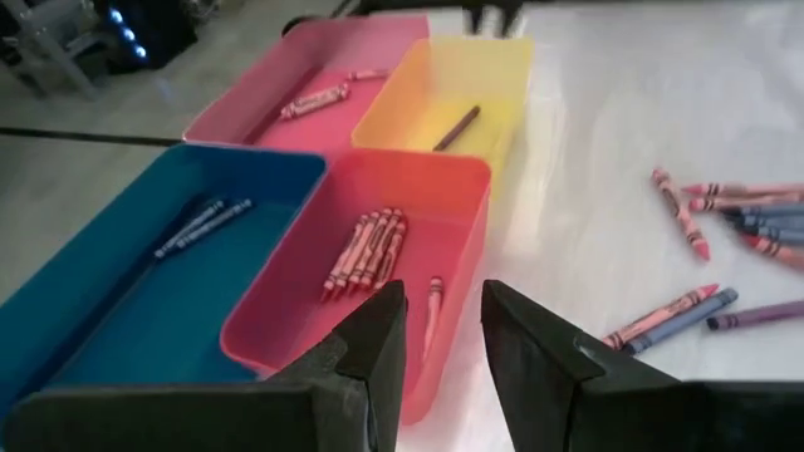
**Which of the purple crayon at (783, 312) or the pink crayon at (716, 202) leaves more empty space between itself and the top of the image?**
the purple crayon

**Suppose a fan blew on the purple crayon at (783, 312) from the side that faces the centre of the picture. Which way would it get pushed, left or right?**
right

